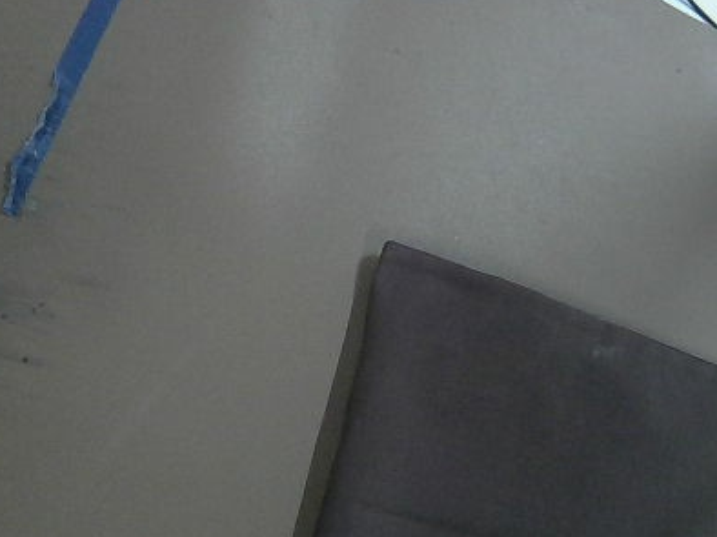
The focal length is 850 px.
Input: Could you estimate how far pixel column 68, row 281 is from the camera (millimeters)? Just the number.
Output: 311
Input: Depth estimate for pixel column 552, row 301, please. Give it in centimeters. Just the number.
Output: 38.6
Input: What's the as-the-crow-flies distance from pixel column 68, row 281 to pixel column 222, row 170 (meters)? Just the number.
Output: 0.074
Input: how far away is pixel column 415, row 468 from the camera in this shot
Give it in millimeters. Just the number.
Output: 338
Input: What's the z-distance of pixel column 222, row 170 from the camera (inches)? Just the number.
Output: 13.6
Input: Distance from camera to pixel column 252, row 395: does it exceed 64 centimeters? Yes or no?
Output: No
